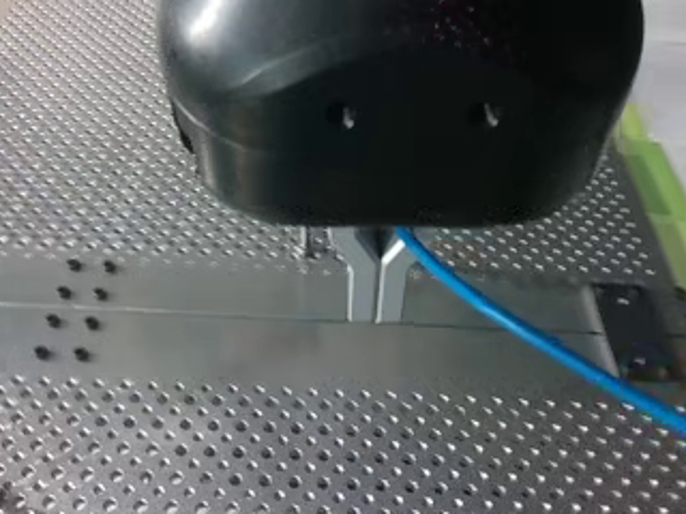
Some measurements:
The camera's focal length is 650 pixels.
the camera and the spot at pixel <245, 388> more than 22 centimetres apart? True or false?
true
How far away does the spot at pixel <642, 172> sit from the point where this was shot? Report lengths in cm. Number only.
69.3
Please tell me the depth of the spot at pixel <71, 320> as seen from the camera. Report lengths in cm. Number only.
51.9
